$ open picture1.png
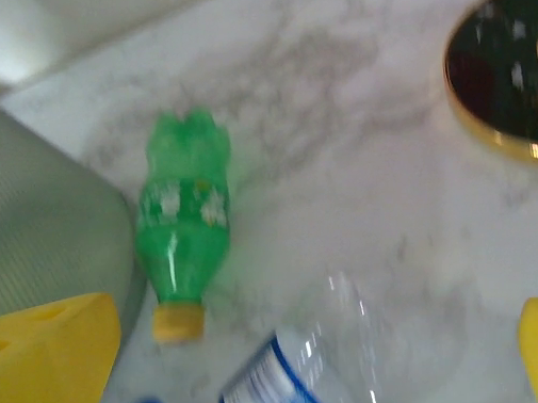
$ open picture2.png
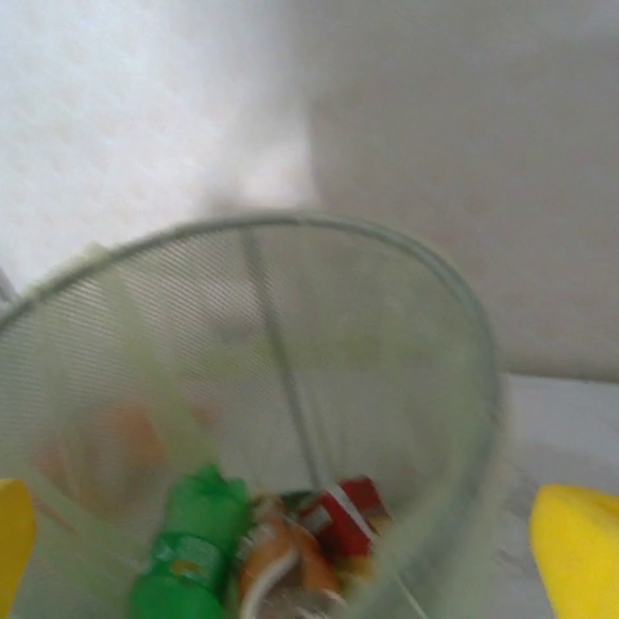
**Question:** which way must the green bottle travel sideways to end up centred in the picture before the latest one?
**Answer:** right

